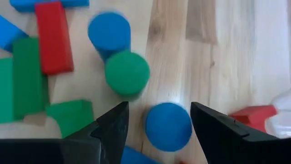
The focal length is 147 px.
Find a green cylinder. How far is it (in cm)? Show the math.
Location: (128, 73)
Edge pixels: (107, 59), (145, 85)
Apparent size = √((145 - 107)² + (85 - 59)²) = 46 px
Physical size ≈ 3.1 cm
Depth = focal length · physical size / apparent size = 147 · 3.1 / 46 = 9.9 cm
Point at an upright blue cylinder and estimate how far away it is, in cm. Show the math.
Location: (169, 126)
Edge pixels: (168, 102), (168, 151)
Apparent size = 151 - 102 = 49 px
Physical size ≈ 3.0 cm
Depth = focal length · physical size / apparent size = 147 · 3.0 / 49 = 9.0 cm
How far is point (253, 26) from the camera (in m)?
0.181
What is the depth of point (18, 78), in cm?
13.5
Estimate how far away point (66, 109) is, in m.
0.119
